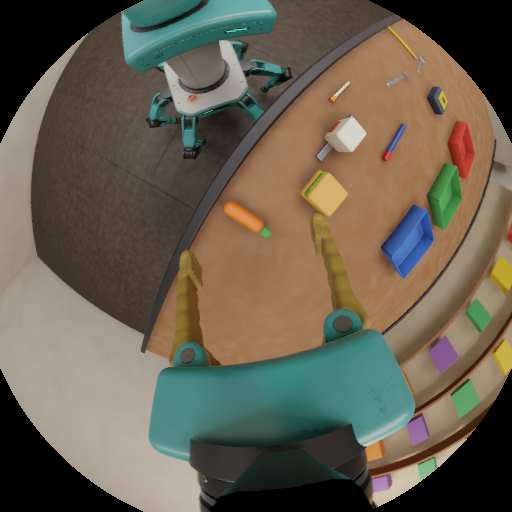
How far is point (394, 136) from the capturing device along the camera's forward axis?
198 millimetres

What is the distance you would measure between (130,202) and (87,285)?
4.801 feet

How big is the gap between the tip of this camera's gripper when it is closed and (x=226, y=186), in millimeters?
136

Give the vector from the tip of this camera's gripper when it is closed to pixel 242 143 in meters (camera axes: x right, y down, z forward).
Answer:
(-0.016, -0.152, 0.032)

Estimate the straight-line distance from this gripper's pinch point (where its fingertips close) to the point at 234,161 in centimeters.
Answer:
13.9

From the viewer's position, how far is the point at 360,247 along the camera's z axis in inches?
13.37

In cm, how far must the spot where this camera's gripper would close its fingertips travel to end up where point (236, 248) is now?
14.6

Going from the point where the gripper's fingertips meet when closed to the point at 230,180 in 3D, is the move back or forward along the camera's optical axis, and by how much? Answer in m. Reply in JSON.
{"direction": "forward", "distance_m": 0.075}

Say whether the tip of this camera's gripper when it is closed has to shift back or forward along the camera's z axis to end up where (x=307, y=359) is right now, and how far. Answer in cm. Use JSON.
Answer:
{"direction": "back", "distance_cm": 12.8}

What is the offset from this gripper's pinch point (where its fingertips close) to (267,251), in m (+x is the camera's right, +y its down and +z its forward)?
(0.026, 0.004, 0.150)

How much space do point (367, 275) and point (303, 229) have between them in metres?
0.254

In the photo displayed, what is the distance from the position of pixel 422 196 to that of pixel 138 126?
4.861 ft

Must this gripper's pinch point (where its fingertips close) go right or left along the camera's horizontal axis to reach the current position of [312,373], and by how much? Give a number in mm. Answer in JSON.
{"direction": "right", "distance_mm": 22}

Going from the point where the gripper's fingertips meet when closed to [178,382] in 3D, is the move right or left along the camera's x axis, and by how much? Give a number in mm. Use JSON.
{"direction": "left", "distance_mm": 27}

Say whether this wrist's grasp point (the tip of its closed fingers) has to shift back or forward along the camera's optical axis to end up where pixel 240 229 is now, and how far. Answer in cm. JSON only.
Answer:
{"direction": "forward", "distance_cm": 12.2}

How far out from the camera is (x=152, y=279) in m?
1.346

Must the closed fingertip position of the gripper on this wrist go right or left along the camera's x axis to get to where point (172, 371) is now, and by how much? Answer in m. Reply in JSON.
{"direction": "left", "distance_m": 0.032}

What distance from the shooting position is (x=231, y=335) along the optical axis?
1.556 feet

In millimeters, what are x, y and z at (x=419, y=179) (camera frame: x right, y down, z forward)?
(412, -193, 248)

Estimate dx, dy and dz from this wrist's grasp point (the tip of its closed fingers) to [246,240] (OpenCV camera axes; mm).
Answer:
(-14, -16, 134)
